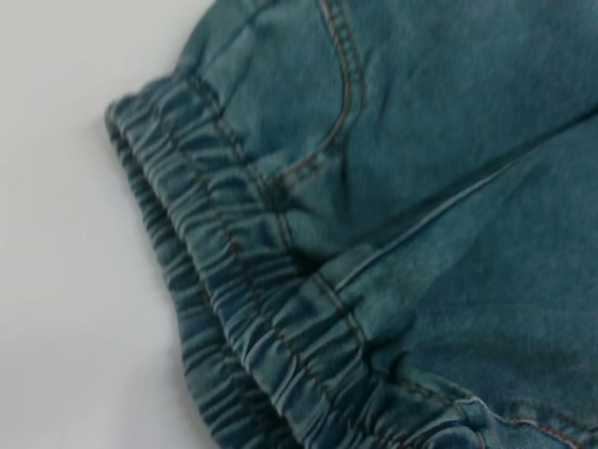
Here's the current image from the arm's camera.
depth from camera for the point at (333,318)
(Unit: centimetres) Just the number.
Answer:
23.1
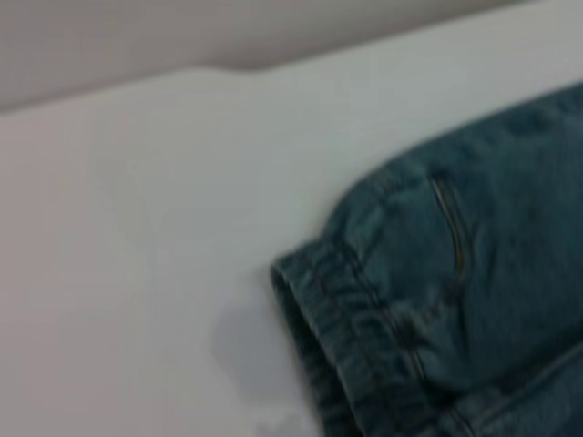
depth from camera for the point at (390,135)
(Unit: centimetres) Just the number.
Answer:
39.0
